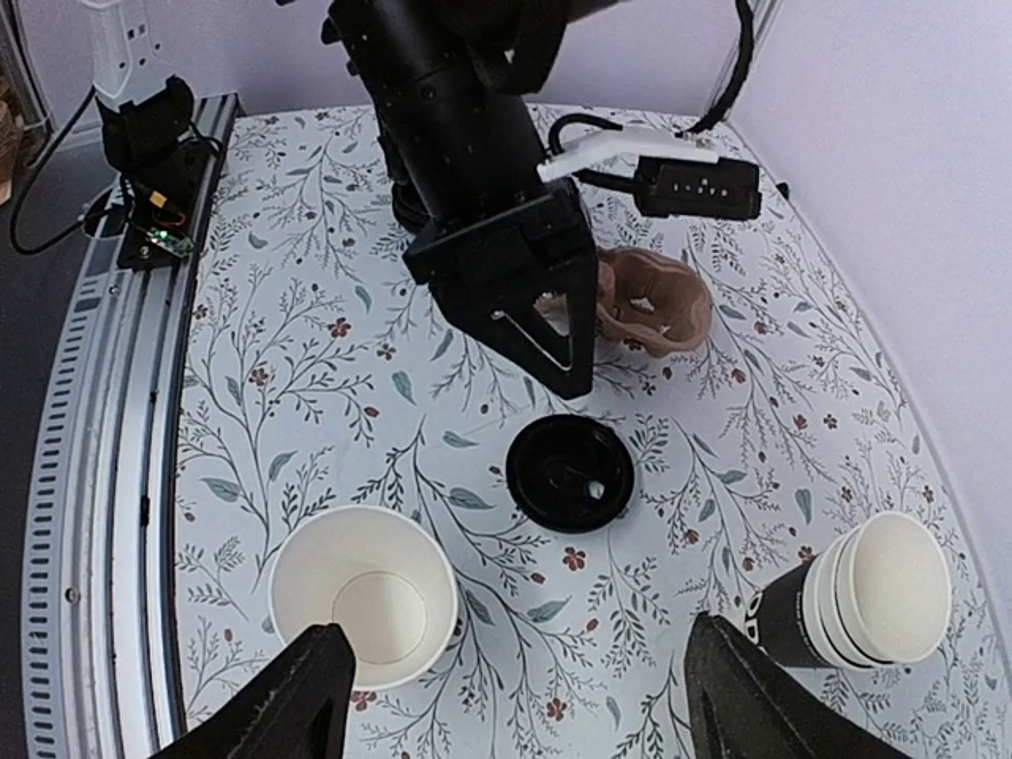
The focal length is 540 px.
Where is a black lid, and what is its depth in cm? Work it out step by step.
Location: (571, 475)
Edges: (506, 474), (633, 474)
Apparent span = 633 - 506 = 127 px
True span ≈ 9.2 cm
Distance = focal length × true span / apparent span = 540 × 9.2 / 127 = 39.1 cm
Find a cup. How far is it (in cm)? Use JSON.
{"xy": [359, 568], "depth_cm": 31.2}
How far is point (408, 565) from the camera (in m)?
0.298
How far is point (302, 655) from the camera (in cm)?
7.9
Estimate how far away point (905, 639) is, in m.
0.209
